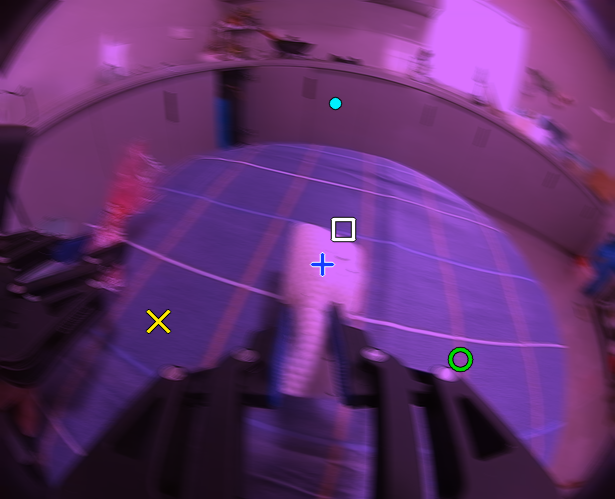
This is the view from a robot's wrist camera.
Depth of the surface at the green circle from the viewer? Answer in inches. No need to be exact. 6 inches
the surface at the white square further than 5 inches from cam yes
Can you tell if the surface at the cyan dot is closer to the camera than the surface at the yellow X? no
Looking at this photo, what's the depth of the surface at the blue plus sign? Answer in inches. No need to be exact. 5 inches
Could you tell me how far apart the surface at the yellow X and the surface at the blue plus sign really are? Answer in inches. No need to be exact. 5 inches
